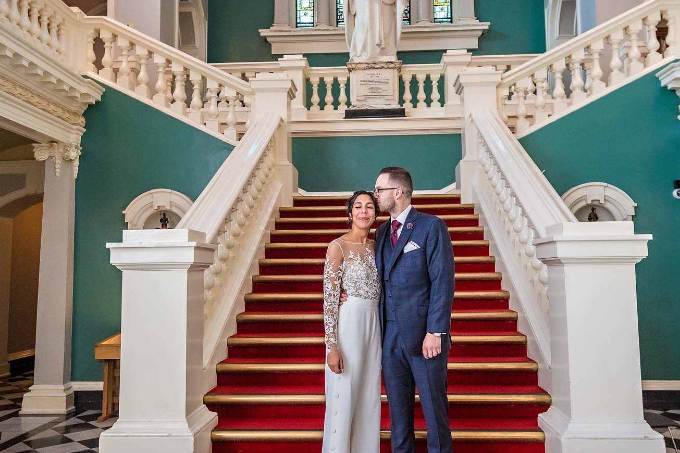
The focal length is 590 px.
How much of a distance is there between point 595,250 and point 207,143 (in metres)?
5.17

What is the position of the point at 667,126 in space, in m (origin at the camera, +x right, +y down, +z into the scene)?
(3.89, -1.19, 6.77)

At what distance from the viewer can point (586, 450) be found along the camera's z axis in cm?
303

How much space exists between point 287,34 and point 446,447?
1023 centimetres

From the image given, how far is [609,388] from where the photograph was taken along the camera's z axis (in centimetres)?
308

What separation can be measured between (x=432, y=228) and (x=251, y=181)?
2678 mm

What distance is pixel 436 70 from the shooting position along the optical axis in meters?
8.33

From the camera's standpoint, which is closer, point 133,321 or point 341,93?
point 133,321

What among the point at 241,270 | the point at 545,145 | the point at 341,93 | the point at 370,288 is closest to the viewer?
the point at 370,288

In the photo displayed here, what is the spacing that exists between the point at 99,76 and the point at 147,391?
5144 mm

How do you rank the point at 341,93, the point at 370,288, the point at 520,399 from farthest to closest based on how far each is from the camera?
the point at 341,93 → the point at 520,399 → the point at 370,288

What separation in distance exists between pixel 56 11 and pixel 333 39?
6009mm

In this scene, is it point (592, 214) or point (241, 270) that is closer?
point (241, 270)

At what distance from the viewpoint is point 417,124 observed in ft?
25.5

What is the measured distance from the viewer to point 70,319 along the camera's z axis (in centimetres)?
717

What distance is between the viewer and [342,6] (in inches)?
471

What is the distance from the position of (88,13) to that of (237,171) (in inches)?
428

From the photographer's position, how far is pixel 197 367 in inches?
140

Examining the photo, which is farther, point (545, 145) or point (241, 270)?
point (545, 145)

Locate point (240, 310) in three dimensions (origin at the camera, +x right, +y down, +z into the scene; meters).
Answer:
(-0.78, 0.66, 4.63)

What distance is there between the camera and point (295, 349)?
425cm

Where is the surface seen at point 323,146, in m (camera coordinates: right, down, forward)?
(-0.21, -1.09, 7.87)

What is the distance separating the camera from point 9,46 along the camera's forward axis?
5.51 meters
